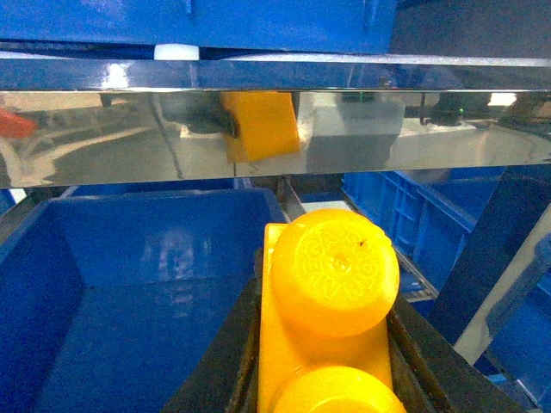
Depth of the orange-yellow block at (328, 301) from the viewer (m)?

The orange-yellow block at (328, 301) sits about 0.067 m away.

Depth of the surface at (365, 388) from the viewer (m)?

The surface at (365, 388) sits about 0.062 m away.

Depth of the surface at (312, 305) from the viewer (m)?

The surface at (312, 305) sits about 0.067 m away.

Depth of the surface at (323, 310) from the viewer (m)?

The surface at (323, 310) sits about 0.067 m away.

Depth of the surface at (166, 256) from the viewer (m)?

The surface at (166, 256) sits about 0.603 m away.

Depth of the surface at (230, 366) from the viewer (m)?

The surface at (230, 366) sits about 0.066 m away.

